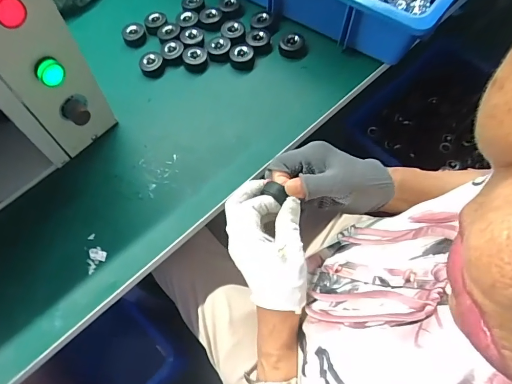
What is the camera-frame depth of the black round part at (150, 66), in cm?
56.0
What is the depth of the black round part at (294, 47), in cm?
54.5
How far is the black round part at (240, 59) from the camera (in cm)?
54.9
